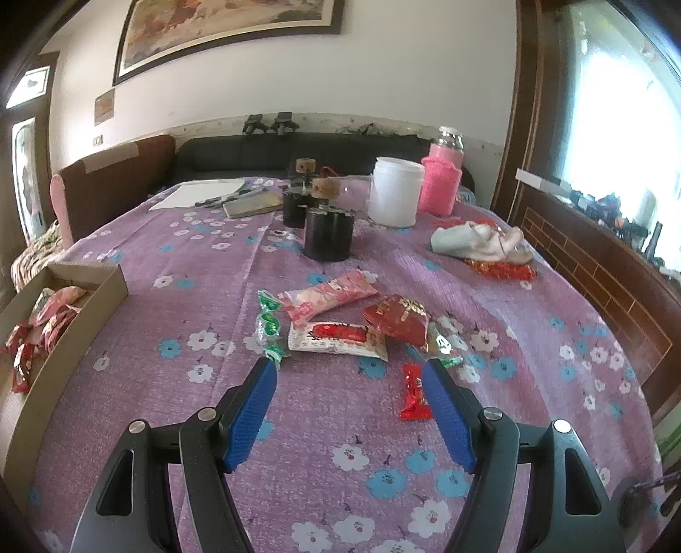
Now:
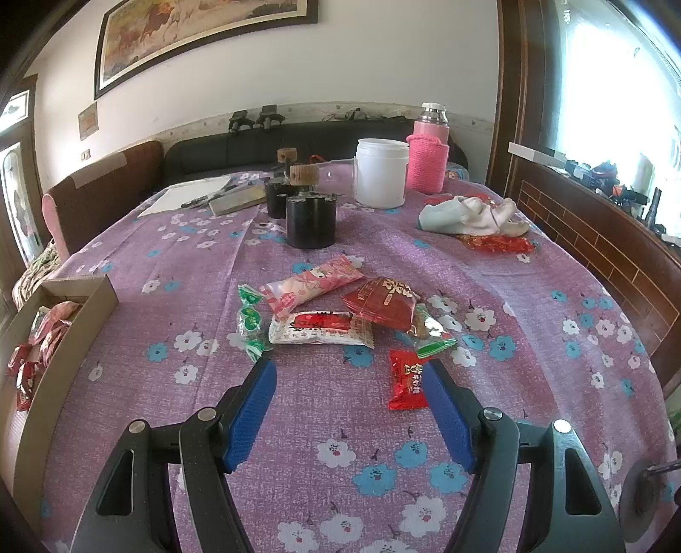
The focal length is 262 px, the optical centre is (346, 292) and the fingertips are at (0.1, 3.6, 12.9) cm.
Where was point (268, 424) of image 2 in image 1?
[284, 427]
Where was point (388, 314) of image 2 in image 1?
[404, 330]
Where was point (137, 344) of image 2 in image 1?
[149, 338]
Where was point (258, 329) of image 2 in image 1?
[277, 335]
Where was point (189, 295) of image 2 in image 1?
[204, 295]
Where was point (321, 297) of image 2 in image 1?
[337, 309]
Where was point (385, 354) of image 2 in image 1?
[397, 368]
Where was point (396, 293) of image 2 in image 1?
[411, 311]
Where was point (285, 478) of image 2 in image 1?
[301, 479]
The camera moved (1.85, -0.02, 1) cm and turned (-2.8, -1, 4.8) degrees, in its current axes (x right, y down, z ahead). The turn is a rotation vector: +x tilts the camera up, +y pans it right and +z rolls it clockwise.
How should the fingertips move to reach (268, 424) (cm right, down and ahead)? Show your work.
Match in image 1: (284, 427)
Lens distortion: too large to triangulate
Depth ≈ 14.0 cm
Right of the camera ≈ -4.8 cm
Down from the camera ≈ 8.1 cm
From the fingertips = (right, down, depth) - fingertips = (-4.8, 8.1, 14.0) - (0.1, 3.6, 12.9) = (-4.9, 4.5, 1.1) cm
Between the fingers? no
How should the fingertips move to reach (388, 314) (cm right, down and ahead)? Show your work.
Match in image 1: (404, 330)
Lens distortion: small
With the camera's turn undone = (404, 330) rotated by (2.8, 1, -4.8) degrees = (411, 312)
Disparity in x = 411 - 388 = 23 px
Pixels from centre = 411 - 346 = 65 px
Depth = (focal length * move right - pixels from centre * move ahead) / disparity = (262 * 1.85 - 65 * 1) / 23 = (484.7 - 65) / 23 = 419.7 / 23 = 18.2 cm
Right of the camera = (x - centre x) * depth / focal length = (388 - 346) * 18.2 / 262 = 2.9 cm
Down from the camera = (y - centre y) * depth / focal length = (314 - 292) * 18.2 / 262 = 1.5 cm
From the fingertips = (right, down, depth) - fingertips = (2.9, 1.5, 18.2) - (0.1, 3.6, 12.9) = (2.8, -2.1, 5.3) cm
Between the fingers? no
